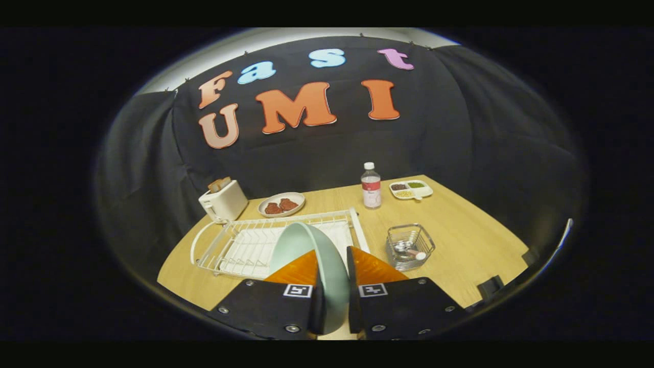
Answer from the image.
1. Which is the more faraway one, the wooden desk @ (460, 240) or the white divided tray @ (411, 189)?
the white divided tray
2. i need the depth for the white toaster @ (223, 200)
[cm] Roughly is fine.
54 cm
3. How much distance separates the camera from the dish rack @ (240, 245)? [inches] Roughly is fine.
17 in
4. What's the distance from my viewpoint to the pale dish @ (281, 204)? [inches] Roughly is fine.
25 in
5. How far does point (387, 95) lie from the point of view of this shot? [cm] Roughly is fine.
58 cm
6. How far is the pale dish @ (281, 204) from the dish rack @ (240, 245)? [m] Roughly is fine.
0.25 m
